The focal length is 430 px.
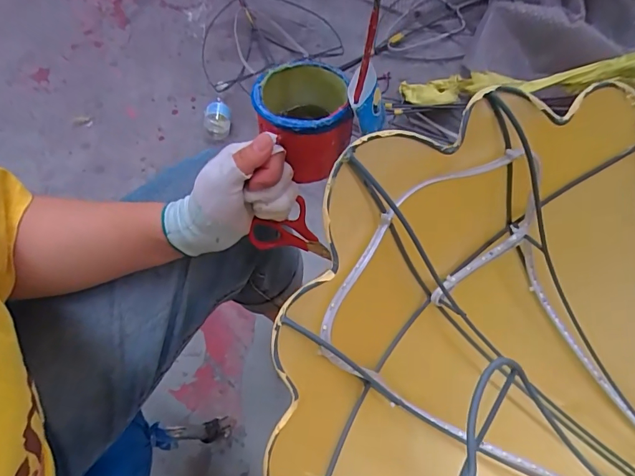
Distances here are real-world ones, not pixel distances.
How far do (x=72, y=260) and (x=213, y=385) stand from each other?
1.718ft

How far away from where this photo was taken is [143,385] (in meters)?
0.46

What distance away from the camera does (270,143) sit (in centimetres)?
34.0

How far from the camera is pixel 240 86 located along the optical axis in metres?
1.11

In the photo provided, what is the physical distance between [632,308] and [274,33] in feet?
3.58

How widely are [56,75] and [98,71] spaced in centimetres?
11.6

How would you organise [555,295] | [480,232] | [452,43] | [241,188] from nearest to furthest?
[241,188], [480,232], [555,295], [452,43]

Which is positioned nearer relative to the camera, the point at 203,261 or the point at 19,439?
the point at 19,439

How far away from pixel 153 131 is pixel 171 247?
85.2 cm

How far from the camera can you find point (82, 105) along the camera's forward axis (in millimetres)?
1172

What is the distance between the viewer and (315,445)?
334 mm

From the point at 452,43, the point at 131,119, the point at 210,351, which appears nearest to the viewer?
the point at 210,351

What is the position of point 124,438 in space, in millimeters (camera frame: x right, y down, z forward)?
(-238, 247, 531)

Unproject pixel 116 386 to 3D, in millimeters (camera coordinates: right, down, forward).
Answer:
(-203, 149, 433)

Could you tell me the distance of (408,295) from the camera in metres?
0.42

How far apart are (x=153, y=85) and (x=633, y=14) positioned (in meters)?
1.34

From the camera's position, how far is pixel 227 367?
87.1cm

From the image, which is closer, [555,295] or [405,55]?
[555,295]

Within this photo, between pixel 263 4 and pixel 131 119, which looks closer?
pixel 131 119

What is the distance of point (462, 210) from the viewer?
361 millimetres

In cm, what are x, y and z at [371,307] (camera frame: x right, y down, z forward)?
(5.3, 7.0, 43.5)

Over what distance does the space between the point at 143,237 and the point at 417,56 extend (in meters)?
1.11

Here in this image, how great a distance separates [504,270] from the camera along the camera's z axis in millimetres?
435
